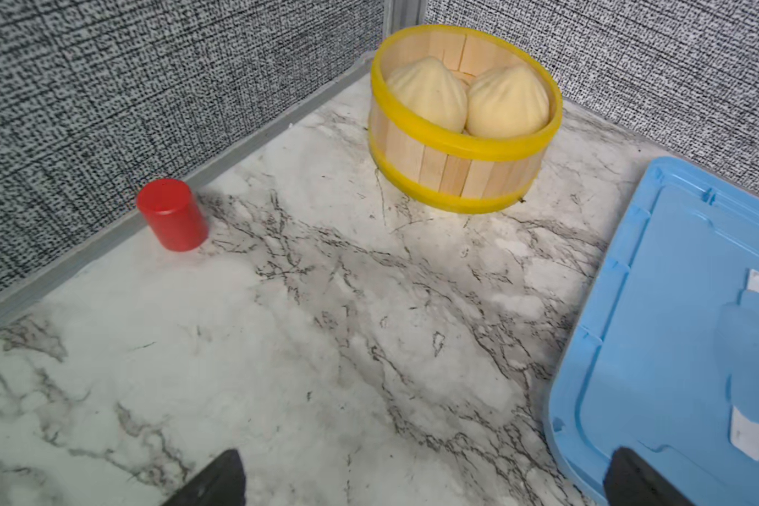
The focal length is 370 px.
Prompt: To reach the red cup from the image centre, should the gripper move away from or towards the image's right edge?
Response: Away from

Prompt: Which direction, left or right, should a viewer glance to move from the blue lid over to the red cup in this picture?
Response: Left

Prompt: Which way should the blue lid slide to get farther from the centre of the photo, right or left?
Response: Right

Prompt: If this photo were rotated 180 degrees, which would then sit nearer the bottom edge, the red cup or the blue lid?
Response: The red cup

